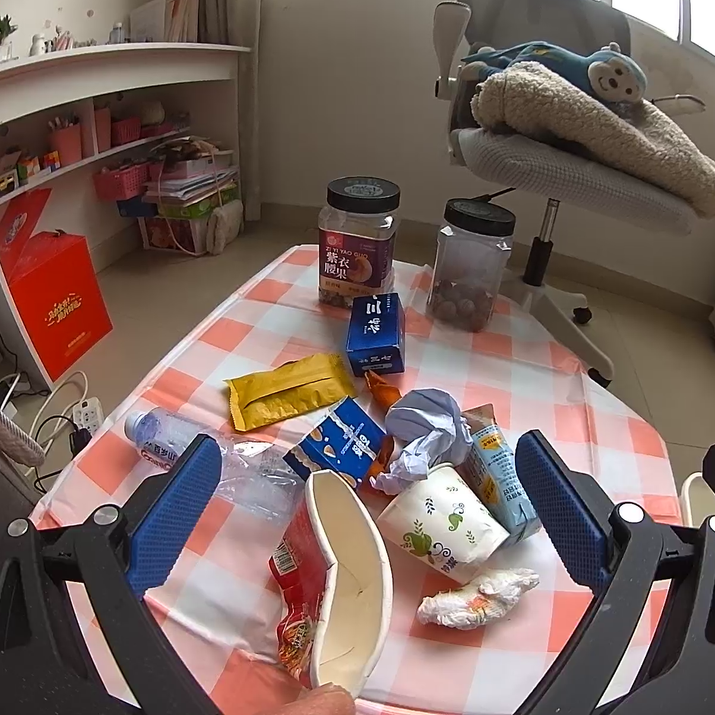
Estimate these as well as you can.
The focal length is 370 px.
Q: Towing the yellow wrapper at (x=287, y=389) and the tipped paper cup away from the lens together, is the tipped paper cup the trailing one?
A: yes
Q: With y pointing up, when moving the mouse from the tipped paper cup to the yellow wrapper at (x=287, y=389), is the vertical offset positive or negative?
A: positive
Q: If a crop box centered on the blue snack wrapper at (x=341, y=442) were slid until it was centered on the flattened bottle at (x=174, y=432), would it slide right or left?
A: left
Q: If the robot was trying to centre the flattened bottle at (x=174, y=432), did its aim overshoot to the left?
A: no
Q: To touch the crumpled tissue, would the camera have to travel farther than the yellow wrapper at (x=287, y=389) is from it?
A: no
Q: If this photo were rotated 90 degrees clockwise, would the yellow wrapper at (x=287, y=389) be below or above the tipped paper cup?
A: above
